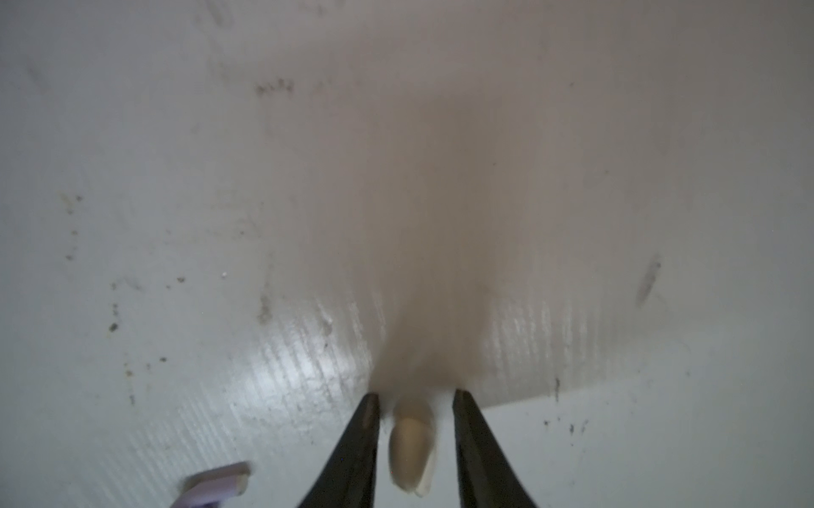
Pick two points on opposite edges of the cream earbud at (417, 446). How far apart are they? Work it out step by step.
Actual span: about 1.6 cm
Edges: (389, 445), (436, 448)
Span in the image = sqrt((436 - 389)^2 + (448 - 445)^2) = 47 px
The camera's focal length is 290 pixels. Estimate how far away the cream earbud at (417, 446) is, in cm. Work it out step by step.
Depth = focal length * actual span / span in the image = 290 * 1.6 / 47 = 9.9 cm
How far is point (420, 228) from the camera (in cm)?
8.3
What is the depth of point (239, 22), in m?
0.067
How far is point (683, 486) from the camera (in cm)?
11.3
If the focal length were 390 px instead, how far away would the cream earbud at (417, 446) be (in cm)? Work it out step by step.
Depth = focal length * actual span / span in the image = 390 * 1.6 / 47 = 13.3 cm
